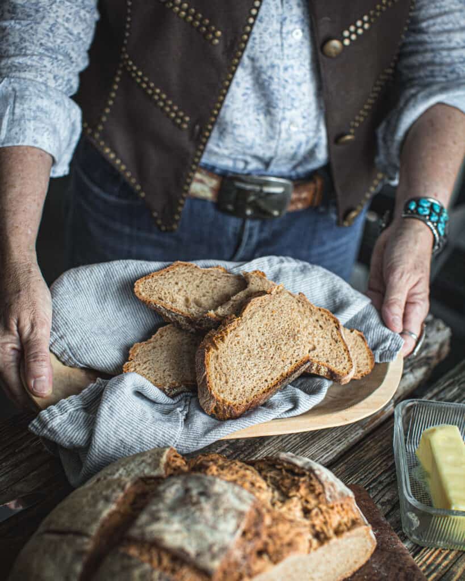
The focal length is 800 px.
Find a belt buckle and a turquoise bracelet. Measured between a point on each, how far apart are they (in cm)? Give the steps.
Belt buckle: pixel (254, 196), depth ≈ 100.7 cm
Turquoise bracelet: pixel (430, 218), depth ≈ 95.1 cm
Offset in the image plane ≈ 21.0 cm
Depth offset = 100.7 - 95.1 = 5.6 cm
Straight-line distance = sqrt(offset in the image plane^2 + depth offset^2) = sqrt(21.0^2 + 5.6^2) = 21.7 cm
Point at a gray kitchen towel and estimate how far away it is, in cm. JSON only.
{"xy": [143, 404], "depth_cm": 72.6}
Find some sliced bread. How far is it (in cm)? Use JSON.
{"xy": [268, 352], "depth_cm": 79.0}
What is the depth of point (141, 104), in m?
0.95
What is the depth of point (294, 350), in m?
0.79
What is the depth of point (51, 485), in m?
0.72
